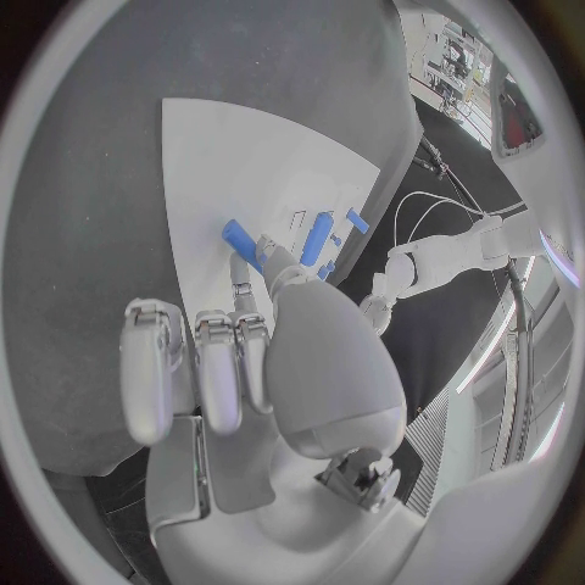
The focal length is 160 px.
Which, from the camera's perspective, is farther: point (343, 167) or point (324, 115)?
point (343, 167)

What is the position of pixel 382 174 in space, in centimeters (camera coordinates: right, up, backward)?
(23.9, 23.5, -33.0)

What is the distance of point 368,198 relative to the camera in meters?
0.353

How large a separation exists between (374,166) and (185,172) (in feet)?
1.127

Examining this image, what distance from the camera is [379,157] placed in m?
0.264

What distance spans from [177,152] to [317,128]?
5.09 inches

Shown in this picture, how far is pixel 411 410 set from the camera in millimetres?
861

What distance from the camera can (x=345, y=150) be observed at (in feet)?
0.590

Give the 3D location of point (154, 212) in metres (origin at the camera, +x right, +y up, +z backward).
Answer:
(-0.086, 0.041, -0.082)

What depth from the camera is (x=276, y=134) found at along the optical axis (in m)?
0.107

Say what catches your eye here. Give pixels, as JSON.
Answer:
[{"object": "small blue peg", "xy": [239, 238]}]

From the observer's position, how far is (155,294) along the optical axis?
0.375ft

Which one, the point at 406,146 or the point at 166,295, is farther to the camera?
the point at 406,146

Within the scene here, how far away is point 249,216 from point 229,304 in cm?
9.5

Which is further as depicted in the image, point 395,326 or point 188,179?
point 395,326

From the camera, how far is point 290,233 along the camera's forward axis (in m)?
0.197

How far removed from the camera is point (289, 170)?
0.139 meters

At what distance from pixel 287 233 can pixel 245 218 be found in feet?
0.212
